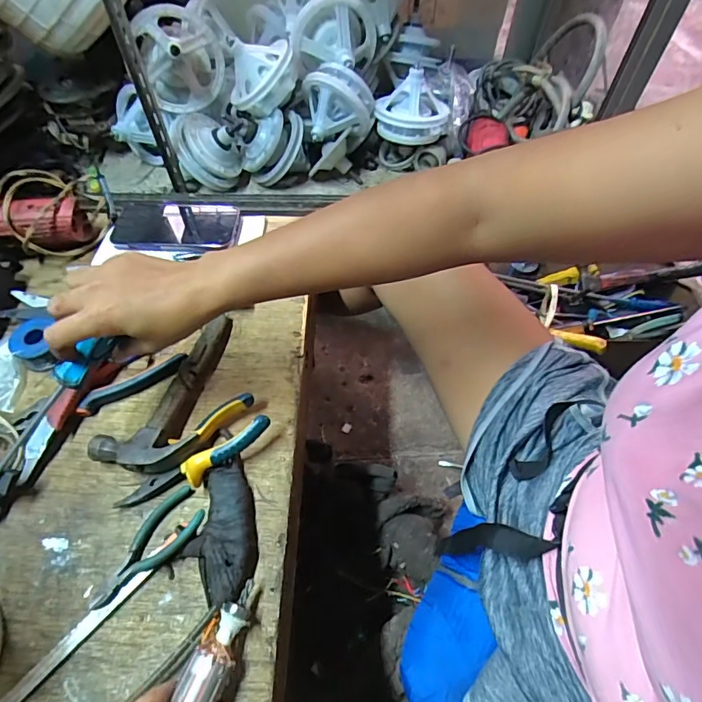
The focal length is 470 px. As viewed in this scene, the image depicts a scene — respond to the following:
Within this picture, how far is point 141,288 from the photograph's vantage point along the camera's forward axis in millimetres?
380

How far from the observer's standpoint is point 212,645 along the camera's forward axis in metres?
0.371

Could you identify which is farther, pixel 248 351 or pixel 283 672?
pixel 283 672

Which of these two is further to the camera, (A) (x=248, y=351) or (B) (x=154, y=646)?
(A) (x=248, y=351)

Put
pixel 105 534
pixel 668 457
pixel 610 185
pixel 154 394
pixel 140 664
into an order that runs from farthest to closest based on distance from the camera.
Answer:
pixel 154 394
pixel 105 534
pixel 140 664
pixel 610 185
pixel 668 457

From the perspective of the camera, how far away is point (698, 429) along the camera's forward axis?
0.232 m

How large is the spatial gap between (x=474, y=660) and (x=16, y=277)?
70.6 cm

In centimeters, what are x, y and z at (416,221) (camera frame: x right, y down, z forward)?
(4.9, -9.7, 35.6)

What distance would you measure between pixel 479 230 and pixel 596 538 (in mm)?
227

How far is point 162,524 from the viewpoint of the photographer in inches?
17.64

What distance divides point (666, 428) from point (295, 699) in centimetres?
62.8

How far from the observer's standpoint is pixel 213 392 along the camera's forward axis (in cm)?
52.2

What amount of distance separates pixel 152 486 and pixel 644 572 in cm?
40.4

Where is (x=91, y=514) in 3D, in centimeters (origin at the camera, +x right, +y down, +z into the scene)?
(-24.7, 15.5, 45.1)

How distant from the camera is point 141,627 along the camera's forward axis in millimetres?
402

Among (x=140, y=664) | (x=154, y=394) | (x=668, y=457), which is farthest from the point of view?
(x=154, y=394)

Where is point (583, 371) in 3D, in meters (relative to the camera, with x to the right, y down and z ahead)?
(0.250, 0.022, 0.511)

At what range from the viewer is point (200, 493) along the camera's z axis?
46.5 cm

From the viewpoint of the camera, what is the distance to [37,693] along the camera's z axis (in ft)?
1.231

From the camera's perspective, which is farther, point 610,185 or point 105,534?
point 105,534

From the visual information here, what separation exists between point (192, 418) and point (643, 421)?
0.412 meters

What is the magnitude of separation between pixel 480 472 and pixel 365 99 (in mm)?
718

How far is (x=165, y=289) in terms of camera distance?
382 mm
